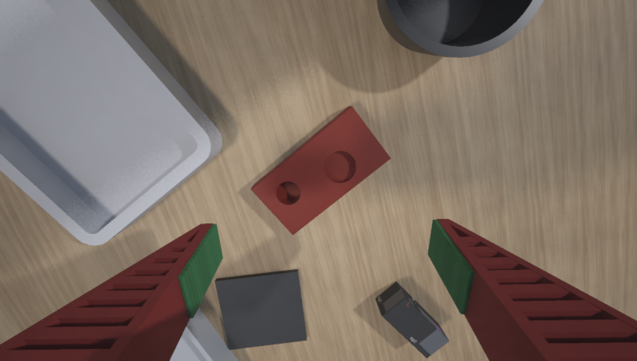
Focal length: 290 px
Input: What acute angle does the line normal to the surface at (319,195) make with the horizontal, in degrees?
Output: 90
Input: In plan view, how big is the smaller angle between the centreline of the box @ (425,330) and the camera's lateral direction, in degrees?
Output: 47
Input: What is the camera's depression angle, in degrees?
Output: 76
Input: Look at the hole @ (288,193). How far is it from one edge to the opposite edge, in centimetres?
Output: 1.5
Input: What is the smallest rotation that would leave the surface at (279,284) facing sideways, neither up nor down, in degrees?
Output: 90
